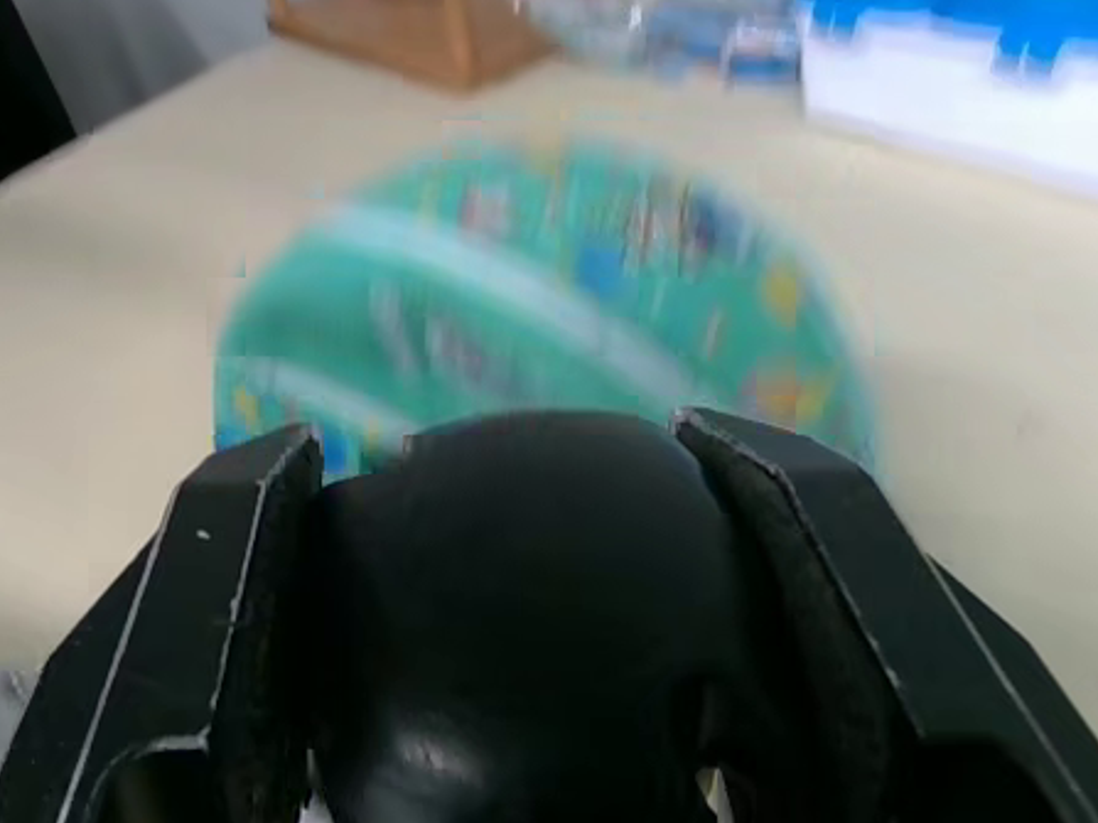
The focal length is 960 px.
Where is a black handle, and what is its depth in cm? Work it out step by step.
Location: (514, 657)
Opposite edges: (308, 672), (769, 656)
Size in pixels = sqrt((769 - 308)^2 + (672 - 656)^2) = 461 px
Physical size: about 3.4 cm
Distance from the camera = focal length * physical size / size in pixels = 960 * 3.4 / 461 = 7.1 cm
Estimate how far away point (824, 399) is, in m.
0.217
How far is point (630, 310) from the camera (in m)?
0.208
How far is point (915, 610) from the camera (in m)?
0.062
